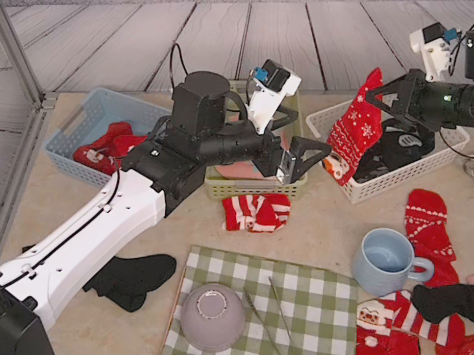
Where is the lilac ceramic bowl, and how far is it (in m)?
(213, 314), 0.810 m
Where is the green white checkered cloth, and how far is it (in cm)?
(298, 337), 85.0 cm
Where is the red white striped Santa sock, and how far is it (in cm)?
(435, 303), 87.6 cm
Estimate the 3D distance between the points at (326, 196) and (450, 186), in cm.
27.2
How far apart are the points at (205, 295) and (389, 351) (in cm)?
32.5
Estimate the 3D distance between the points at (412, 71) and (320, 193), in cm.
44.5
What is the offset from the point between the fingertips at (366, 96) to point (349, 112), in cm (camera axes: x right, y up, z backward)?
-1.8, -2.3, -3.6
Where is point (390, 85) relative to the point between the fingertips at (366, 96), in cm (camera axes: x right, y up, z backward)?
2.5, 1.4, 3.9
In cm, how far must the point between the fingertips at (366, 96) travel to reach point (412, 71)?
10.7
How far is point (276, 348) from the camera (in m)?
0.83
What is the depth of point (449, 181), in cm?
107.0
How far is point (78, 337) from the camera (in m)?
0.85
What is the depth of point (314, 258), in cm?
95.1
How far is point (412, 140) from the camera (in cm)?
107.2
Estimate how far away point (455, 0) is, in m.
1.08
